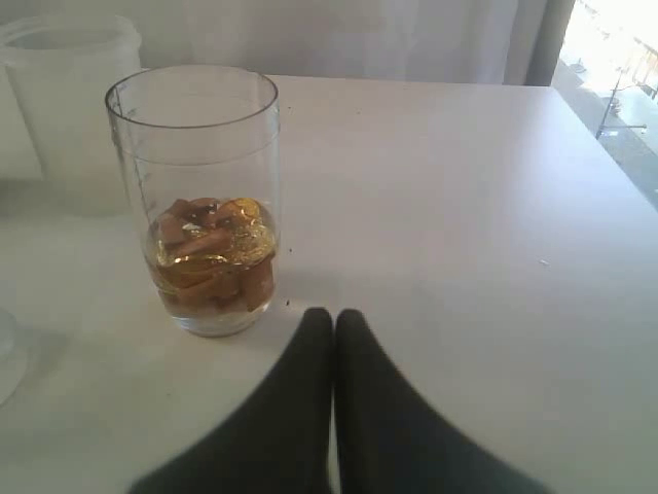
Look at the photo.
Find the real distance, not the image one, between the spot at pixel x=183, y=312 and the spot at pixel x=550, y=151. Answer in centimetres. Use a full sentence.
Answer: The Euclidean distance from the spot at pixel x=183, y=312 to the spot at pixel x=550, y=151 measures 44.3 centimetres.
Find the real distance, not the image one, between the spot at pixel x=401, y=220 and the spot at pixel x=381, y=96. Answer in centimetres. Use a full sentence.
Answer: The Euclidean distance from the spot at pixel x=401, y=220 to the spot at pixel x=381, y=96 measures 29.4 centimetres.
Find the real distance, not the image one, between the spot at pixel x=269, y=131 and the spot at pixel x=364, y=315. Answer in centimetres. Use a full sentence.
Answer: The Euclidean distance from the spot at pixel x=269, y=131 to the spot at pixel x=364, y=315 measures 15.4 centimetres.
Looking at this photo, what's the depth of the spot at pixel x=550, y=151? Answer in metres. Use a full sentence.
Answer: The distance between the lens and the spot at pixel x=550, y=151 is 0.567 metres.
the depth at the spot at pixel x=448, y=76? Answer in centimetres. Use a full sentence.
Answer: Relative to the camera, the spot at pixel x=448, y=76 sits at a depth of 80.2 centimetres.
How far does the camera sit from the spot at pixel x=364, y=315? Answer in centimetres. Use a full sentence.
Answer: The spot at pixel x=364, y=315 has a depth from the camera of 35.6 centimetres.
